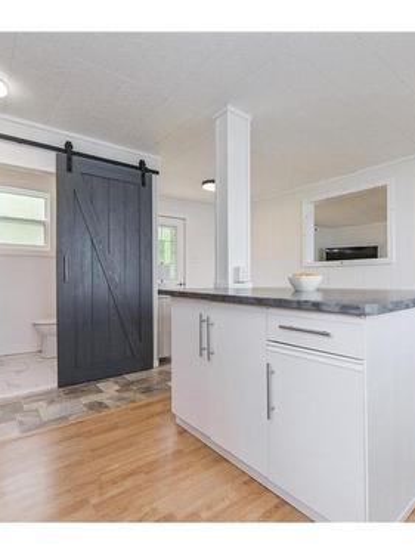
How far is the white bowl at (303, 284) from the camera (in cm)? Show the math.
Edges: (288, 280), (321, 281)
True size ≈ 17.6 cm
Size in the image = √((321 − 288)² + (281 − 280)²) = 33 px
Focal length ≈ 320 px
Depth = focal length × true size / size in the image = 320 × 17.6 / 33 = 170.7 cm
